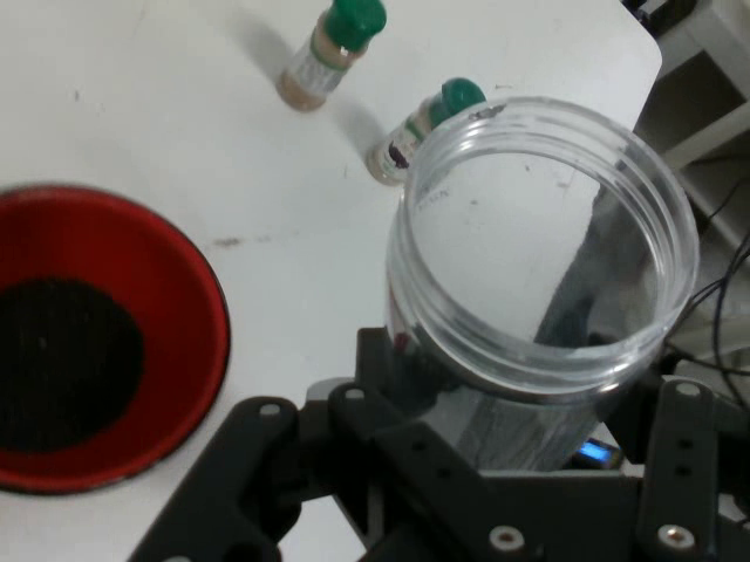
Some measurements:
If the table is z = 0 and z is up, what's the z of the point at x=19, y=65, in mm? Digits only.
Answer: 0
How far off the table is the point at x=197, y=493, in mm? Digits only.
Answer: 299
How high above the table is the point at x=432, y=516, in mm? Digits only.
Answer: 328
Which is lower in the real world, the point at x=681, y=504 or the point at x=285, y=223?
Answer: point at x=285, y=223
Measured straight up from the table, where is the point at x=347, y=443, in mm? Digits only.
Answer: 294
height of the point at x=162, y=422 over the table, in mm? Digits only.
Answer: 47
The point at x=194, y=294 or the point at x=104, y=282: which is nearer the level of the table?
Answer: point at x=104, y=282
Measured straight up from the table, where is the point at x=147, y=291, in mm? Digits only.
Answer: 26
